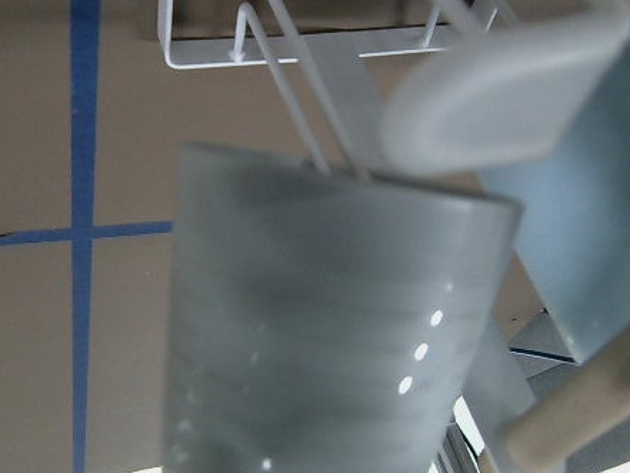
distance camera the spot at pixel (130, 179)
=> Depth: 0.297 m.
Which is at less depth: the spot at pixel (565, 62) or the spot at pixel (290, 176)?
=> The spot at pixel (565, 62) is in front.
Under 0.2 m from the camera, the spot at pixel (385, 396)?
=> Yes.
Of the spot at pixel (137, 277) and the spot at pixel (283, 347), which has the smaller depth?
=> The spot at pixel (283, 347), it seems.
What's the z-distance of the spot at pixel (112, 326) from the camera?
=> It's roughly 0.399 m from the lens.
Now find how far the spot at pixel (385, 396) is from the spot at pixel (130, 179).
=> I get 0.205 m.
